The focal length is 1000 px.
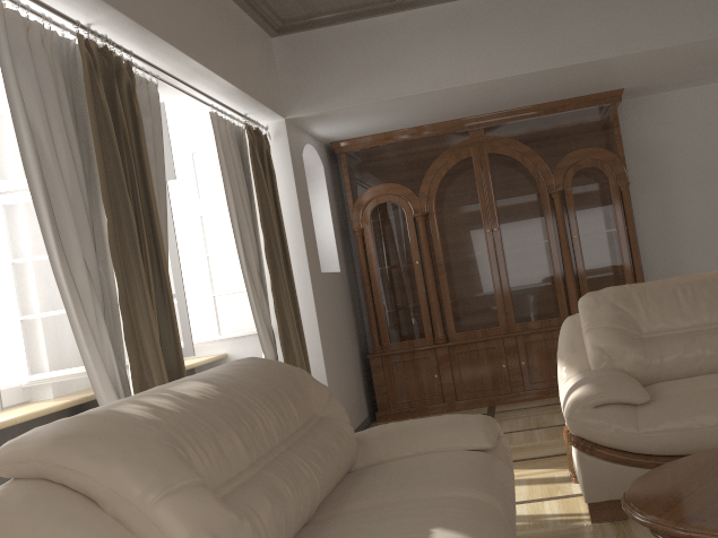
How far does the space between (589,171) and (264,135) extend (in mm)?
2755

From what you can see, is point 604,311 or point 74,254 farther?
point 604,311

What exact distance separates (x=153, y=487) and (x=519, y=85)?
17.8 feet

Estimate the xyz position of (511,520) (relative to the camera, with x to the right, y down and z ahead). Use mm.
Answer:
(438, 721, 2864)

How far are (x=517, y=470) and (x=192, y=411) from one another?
3137 mm

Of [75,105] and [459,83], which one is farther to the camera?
[459,83]

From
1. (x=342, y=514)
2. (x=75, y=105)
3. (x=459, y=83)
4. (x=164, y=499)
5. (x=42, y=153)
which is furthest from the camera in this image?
(x=459, y=83)

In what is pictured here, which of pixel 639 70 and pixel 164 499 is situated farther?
pixel 639 70

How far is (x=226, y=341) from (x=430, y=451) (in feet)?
11.5

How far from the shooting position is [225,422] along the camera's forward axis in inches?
101

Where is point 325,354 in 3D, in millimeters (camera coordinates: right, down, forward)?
(-230, 580, 6803)

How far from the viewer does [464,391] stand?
7990mm

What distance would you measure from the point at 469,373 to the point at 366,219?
58.6 inches

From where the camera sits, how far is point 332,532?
2.57 metres

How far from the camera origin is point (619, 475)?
400cm

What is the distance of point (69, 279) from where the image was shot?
3.51 meters

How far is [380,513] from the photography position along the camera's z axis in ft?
8.72

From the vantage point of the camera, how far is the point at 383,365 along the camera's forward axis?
8.08 meters

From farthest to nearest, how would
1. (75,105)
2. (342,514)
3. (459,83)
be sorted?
(459,83), (75,105), (342,514)

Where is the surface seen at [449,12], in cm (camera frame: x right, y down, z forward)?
(60, -169, 660)

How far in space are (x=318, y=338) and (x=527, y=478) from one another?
211 centimetres

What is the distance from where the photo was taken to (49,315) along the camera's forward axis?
477 cm

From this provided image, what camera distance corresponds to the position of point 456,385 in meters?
7.99
